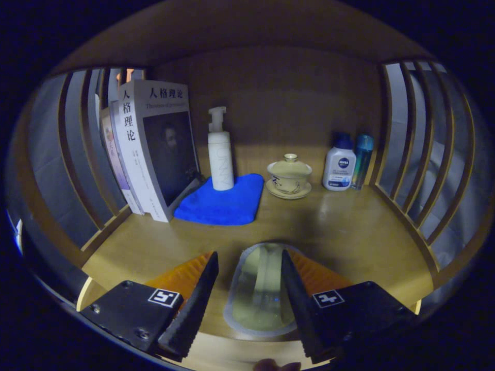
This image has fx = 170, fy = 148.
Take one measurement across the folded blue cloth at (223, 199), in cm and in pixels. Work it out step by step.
True span ~ 12.8 cm
Edges: (183, 199), (259, 199)
Span in pixels = 259 - 183 = 76 px
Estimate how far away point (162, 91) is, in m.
0.192
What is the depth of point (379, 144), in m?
0.268
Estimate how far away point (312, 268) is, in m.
0.105
